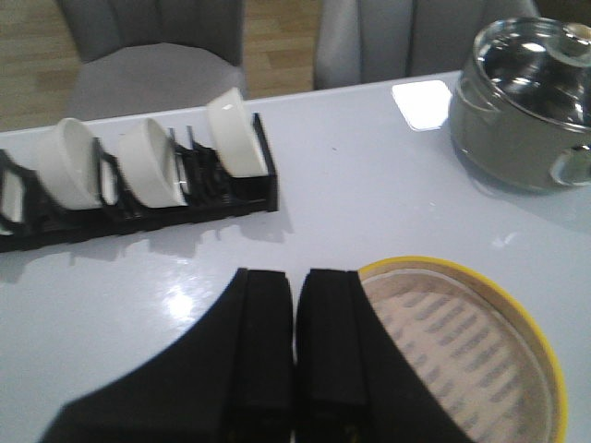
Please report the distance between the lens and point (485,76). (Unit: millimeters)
Around 610 millimeters.
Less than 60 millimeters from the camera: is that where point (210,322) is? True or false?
False.
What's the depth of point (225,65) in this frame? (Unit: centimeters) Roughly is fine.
Around 129 centimeters.
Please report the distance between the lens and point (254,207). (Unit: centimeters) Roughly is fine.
Around 63 centimeters.
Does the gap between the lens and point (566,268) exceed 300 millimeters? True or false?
True.
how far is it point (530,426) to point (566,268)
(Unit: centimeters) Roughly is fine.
Around 28 centimeters.
